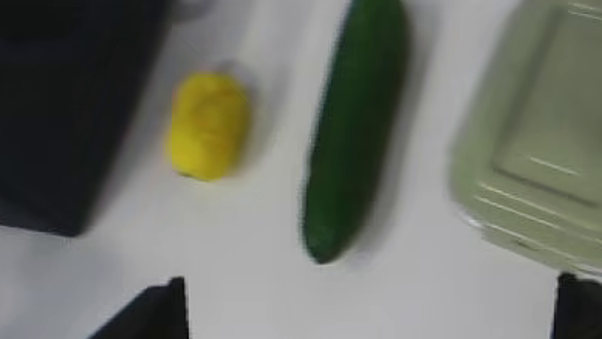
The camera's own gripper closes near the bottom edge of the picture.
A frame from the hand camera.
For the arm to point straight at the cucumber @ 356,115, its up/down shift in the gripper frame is 3 in down.
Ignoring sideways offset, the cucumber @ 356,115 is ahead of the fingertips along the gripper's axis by 12 in.
